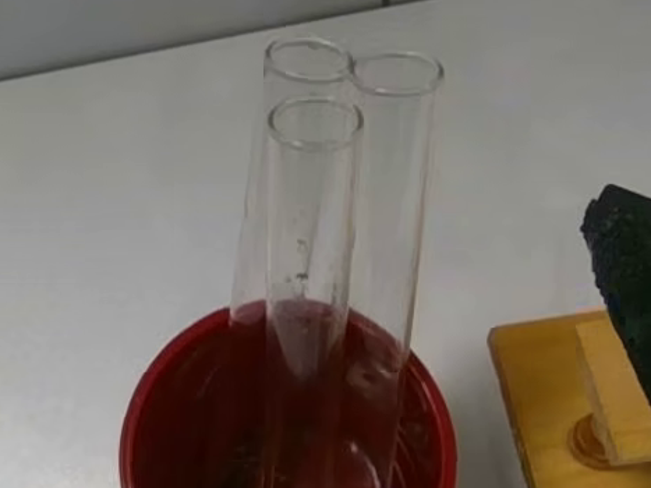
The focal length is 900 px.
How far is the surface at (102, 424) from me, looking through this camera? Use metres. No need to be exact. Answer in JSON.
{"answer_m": 0.32}
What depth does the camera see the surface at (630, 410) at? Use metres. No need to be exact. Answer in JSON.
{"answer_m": 0.23}
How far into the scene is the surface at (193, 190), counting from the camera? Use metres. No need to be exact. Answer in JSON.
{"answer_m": 0.36}
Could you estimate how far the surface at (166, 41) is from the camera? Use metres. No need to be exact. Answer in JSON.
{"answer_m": 0.39}
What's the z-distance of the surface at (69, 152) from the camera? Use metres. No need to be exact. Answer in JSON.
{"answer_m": 0.37}
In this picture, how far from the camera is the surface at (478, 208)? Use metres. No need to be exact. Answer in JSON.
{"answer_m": 0.35}
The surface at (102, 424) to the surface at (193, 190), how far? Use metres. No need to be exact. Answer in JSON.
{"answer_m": 0.10}
